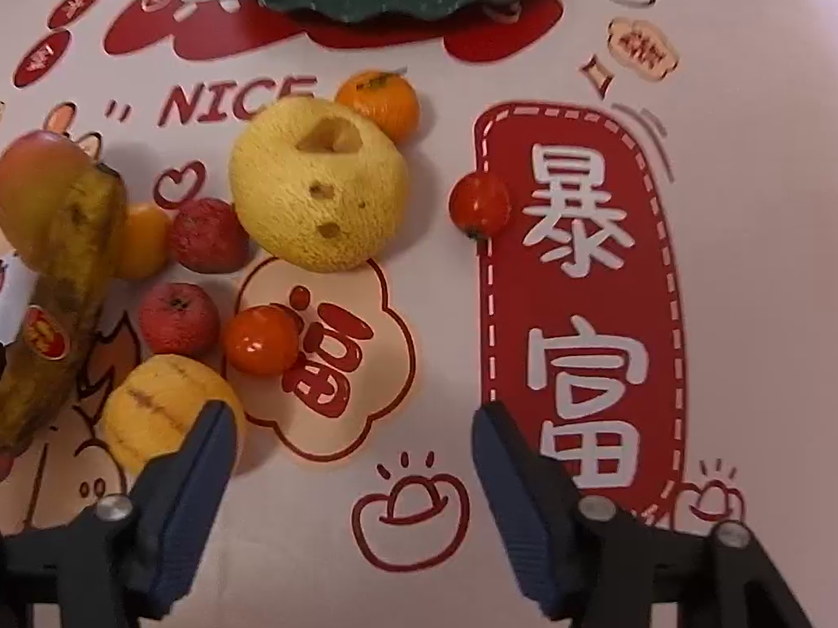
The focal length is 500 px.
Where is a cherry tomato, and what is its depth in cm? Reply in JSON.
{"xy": [479, 205], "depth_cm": 19.5}
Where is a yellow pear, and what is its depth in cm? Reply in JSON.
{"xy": [320, 184], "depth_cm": 16.4}
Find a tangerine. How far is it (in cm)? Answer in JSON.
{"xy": [378, 103], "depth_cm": 20.6}
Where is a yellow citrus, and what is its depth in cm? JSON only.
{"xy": [164, 411], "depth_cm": 14.7}
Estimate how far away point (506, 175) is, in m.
0.223
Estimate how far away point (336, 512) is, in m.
0.177
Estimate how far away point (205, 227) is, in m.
0.198
